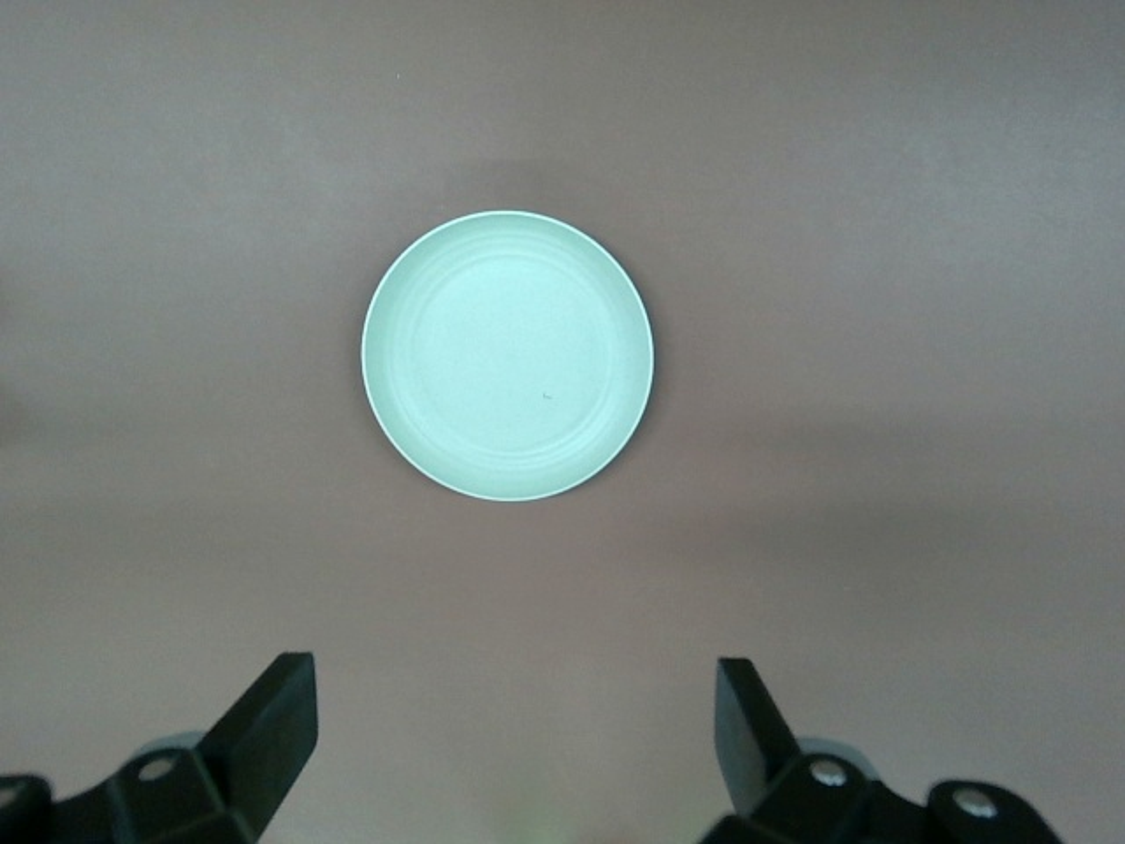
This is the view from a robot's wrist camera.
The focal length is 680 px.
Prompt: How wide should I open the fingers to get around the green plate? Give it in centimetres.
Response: Somewhere near 22.7 centimetres.

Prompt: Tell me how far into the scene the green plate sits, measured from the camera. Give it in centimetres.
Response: Depth: 54.6 centimetres.

